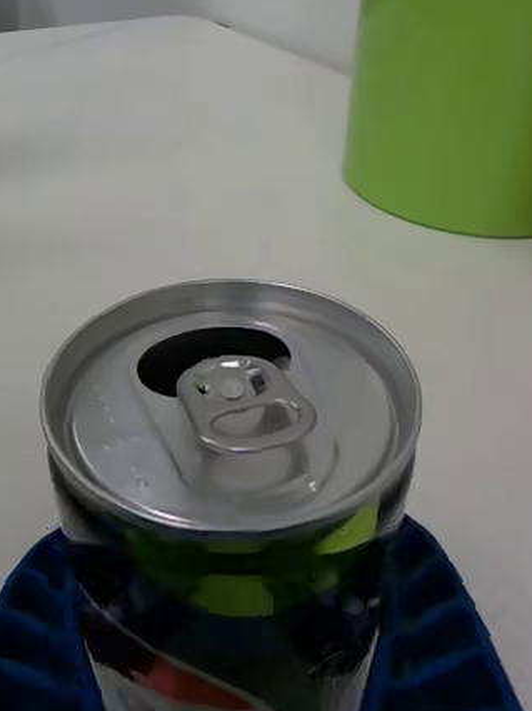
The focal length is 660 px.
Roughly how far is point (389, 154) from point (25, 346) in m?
0.216

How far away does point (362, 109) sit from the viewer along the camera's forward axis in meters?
0.360

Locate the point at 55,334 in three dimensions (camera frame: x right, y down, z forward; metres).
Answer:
(-0.087, -0.009, 0.267)

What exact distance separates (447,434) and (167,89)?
419 mm

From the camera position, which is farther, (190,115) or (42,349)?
(190,115)

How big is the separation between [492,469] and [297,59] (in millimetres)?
525

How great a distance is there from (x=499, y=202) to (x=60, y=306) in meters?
0.226

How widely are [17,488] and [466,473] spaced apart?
145mm

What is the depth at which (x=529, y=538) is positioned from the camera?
202mm

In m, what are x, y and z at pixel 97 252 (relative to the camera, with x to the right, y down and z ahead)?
(-0.084, -0.051, 0.320)

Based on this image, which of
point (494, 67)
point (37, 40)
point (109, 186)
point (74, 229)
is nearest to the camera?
point (494, 67)

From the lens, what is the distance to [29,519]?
19.6 centimetres

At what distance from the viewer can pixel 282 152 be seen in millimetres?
437

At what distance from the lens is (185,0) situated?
0.781m

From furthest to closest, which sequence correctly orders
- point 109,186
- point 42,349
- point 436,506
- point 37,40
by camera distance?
point 37,40, point 109,186, point 42,349, point 436,506

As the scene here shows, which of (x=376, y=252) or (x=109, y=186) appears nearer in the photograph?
(x=376, y=252)

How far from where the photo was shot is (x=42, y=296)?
288mm

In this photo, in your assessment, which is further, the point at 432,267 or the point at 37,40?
the point at 37,40

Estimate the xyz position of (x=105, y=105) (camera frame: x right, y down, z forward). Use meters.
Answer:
(-0.126, -0.196, 0.499)

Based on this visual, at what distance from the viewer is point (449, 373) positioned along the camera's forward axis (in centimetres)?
26.2

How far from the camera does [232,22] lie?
28.30 inches

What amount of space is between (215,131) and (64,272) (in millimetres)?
210

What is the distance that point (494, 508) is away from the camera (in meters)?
0.210
